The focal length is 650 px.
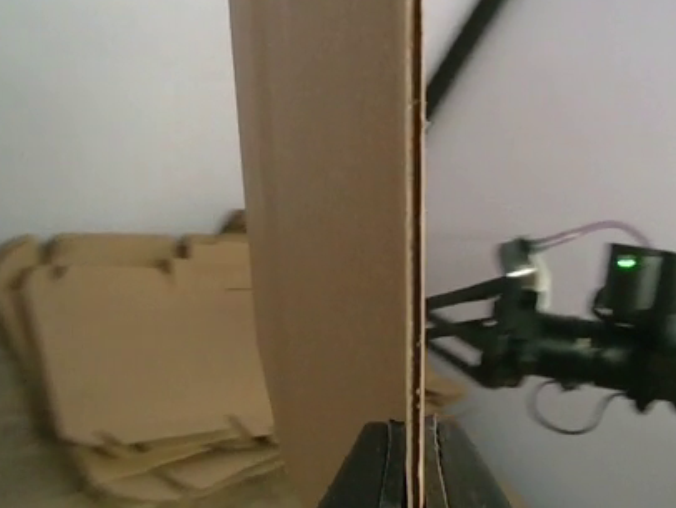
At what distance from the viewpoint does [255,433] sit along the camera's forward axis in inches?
26.62

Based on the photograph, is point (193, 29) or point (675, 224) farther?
point (675, 224)

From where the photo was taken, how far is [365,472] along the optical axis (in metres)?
0.076

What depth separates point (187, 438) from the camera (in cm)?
64.0

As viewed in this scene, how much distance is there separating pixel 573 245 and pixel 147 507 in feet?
1.987

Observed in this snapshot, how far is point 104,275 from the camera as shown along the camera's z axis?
30.32 inches

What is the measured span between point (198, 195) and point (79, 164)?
175 mm

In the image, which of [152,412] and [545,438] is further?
[545,438]

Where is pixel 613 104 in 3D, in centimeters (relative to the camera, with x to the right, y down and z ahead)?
(36.7, -20.0, 82.8)

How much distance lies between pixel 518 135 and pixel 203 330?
0.512m

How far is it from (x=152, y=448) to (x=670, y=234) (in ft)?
2.096

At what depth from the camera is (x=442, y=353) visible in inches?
24.98

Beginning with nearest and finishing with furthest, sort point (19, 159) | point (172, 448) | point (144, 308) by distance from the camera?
1. point (172, 448)
2. point (19, 159)
3. point (144, 308)

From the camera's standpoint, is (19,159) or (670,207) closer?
(19,159)

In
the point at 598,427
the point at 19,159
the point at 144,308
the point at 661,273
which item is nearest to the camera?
the point at 661,273

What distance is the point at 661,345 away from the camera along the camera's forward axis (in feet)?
1.658

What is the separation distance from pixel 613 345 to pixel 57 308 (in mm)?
545

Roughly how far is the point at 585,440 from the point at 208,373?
1.651 feet

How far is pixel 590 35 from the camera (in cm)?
84.7

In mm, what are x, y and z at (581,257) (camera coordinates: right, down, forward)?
(332, 5, 861)

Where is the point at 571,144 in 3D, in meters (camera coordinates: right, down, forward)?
(0.323, -0.152, 0.868)

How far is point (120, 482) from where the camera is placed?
0.587m

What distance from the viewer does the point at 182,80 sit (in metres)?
0.736
